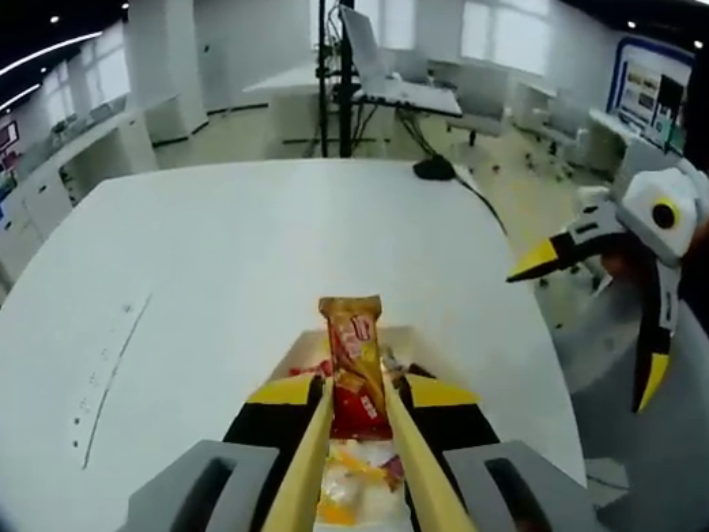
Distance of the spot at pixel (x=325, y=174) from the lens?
around 60.5 centimetres
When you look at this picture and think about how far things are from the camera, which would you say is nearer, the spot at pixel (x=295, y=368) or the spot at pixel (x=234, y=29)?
the spot at pixel (x=295, y=368)
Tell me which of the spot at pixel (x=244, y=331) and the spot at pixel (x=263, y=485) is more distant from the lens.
the spot at pixel (x=244, y=331)
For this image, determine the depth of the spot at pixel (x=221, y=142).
around 294.3 centimetres
